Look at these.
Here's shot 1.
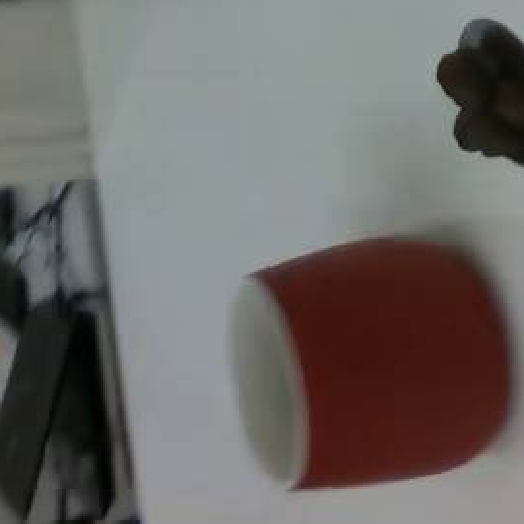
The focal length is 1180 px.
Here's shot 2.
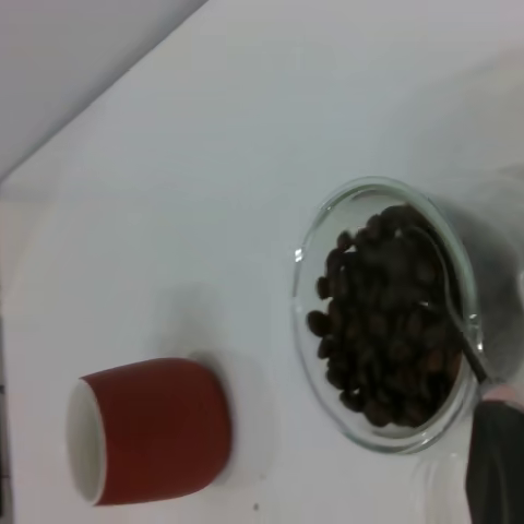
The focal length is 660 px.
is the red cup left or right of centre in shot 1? Right
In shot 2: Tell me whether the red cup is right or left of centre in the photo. Left
